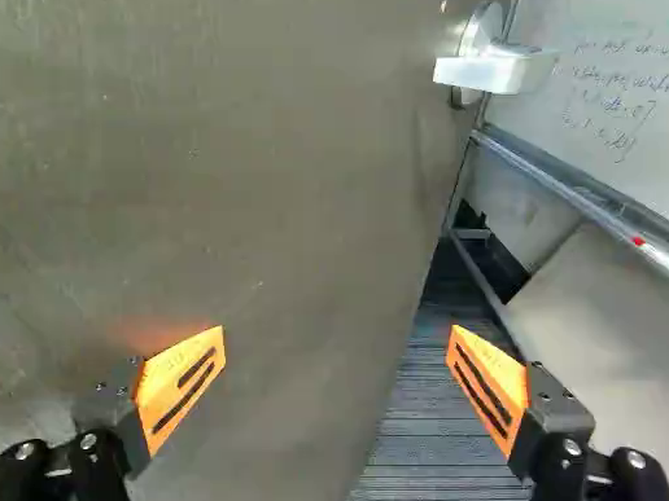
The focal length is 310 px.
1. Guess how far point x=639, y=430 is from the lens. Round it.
approx. 81 cm
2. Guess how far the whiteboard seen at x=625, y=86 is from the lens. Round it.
approx. 82 cm
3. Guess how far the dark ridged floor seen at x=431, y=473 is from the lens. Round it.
approx. 87 cm
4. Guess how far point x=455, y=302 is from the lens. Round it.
approx. 149 cm
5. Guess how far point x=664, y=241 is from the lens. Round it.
approx. 68 cm
